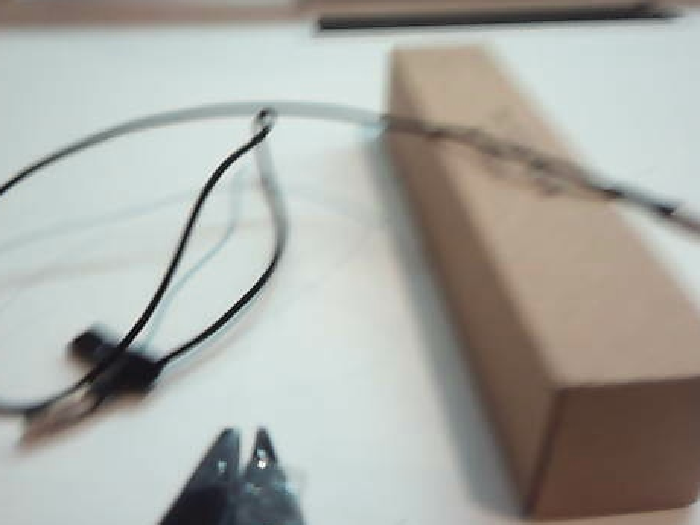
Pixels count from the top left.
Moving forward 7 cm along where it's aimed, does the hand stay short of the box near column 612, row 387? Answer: Yes
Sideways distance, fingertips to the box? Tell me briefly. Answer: About 10.3 cm right.
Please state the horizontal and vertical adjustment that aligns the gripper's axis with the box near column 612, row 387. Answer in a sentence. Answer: Move the gripper 10.3 cm right and 8.5 cm down.
